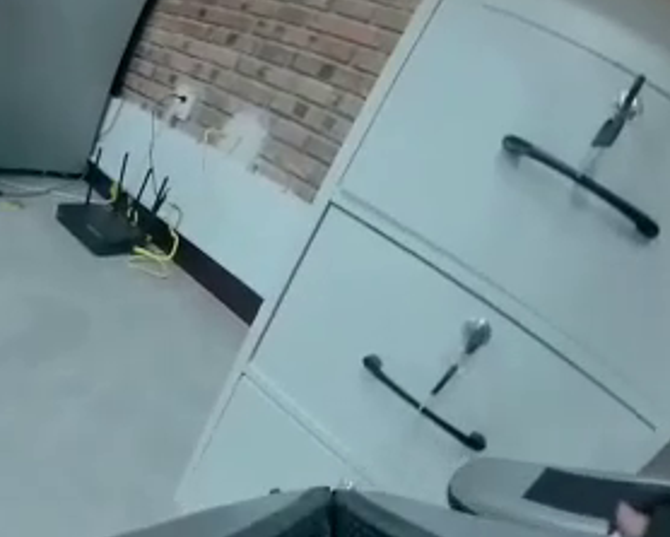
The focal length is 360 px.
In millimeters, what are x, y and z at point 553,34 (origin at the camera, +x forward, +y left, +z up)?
(211, -148, 163)

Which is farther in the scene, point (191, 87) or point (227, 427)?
point (191, 87)

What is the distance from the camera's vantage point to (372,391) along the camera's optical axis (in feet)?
0.931

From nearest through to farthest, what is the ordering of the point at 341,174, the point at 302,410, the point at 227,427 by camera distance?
the point at 341,174, the point at 302,410, the point at 227,427

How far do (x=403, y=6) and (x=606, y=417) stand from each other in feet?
3.030

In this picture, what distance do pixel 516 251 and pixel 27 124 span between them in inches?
56.51

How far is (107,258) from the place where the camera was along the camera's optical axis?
2.876 ft

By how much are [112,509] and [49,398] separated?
21.0 cm

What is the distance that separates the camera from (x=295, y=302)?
31.3 cm

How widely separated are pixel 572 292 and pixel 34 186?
1.446m

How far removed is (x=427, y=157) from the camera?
0.253m

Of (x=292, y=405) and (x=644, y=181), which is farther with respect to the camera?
(x=292, y=405)

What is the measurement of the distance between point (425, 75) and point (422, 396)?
239mm

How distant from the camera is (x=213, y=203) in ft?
3.296

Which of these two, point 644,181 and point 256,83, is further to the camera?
point 256,83

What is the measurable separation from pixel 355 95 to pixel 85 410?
0.854 m

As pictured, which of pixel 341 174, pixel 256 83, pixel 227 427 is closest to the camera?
pixel 341 174

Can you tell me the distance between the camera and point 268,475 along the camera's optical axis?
33.3 cm

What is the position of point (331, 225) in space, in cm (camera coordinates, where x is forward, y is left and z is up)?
(29.3, 0.3, 3.5)

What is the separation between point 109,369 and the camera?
56.5cm

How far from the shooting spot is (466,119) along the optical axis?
24.0 centimetres

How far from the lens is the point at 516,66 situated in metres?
0.222

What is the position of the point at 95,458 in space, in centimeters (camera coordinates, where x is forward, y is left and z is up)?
(40.6, 33.5, -25.9)
